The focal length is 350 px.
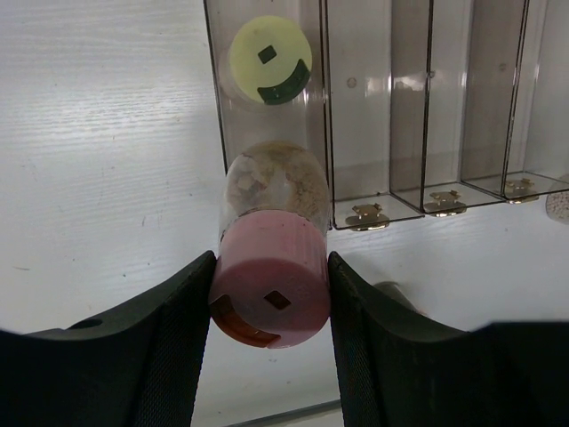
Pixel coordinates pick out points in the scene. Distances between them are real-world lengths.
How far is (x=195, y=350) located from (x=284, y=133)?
23.9cm

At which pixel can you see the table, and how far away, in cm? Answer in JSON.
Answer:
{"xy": [107, 133], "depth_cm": 28.8}

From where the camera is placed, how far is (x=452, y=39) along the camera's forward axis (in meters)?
0.317

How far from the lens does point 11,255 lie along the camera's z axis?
30.5 centimetres

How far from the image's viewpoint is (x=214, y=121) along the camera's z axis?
0.989 feet

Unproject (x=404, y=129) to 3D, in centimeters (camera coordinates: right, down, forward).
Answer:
(11.6, -8.4, 33.7)

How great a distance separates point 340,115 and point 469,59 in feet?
0.443

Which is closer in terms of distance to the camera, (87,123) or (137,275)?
(87,123)

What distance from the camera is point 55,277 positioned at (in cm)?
31.9

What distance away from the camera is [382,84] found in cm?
31.9

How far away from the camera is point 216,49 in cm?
28.3

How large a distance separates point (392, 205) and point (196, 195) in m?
0.190

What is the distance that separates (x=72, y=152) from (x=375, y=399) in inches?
12.12

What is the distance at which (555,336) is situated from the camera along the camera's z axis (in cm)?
3.3

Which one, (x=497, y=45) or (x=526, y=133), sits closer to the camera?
(x=497, y=45)

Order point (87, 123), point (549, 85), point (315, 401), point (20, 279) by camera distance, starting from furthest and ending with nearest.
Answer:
point (315, 401) → point (549, 85) → point (20, 279) → point (87, 123)

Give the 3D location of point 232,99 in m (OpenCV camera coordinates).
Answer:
(-0.045, -0.101, 0.299)

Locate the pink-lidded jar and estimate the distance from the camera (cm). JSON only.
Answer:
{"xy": [272, 223], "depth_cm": 13.3}

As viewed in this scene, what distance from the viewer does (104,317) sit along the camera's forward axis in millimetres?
81

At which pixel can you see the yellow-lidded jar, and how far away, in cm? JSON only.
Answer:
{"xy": [270, 60], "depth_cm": 19.3}
